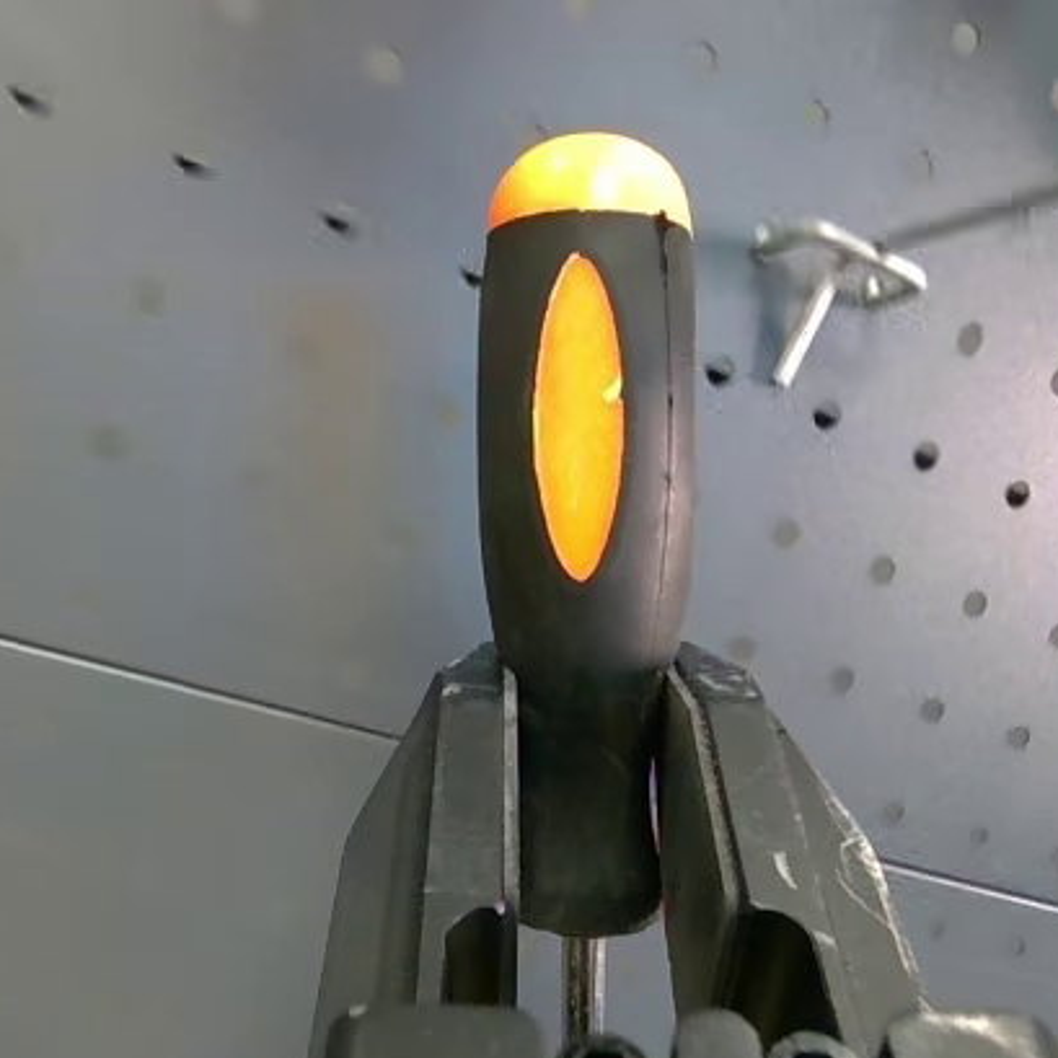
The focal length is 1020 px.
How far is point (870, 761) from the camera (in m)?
0.221
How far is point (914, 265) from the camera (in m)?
0.199
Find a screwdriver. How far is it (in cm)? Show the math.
Position in the image: (585, 516)
Edge pixels: (582, 133), (590, 935)
Apparent size = sqrt((590 - 582)**2 + (935 - 133)**2) = 802 px
Real size ~ 8.9 cm
Distance from the camera = focal length * real size / apparent size = 1020 * 8.9 / 802 = 11.3 cm
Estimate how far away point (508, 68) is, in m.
0.172
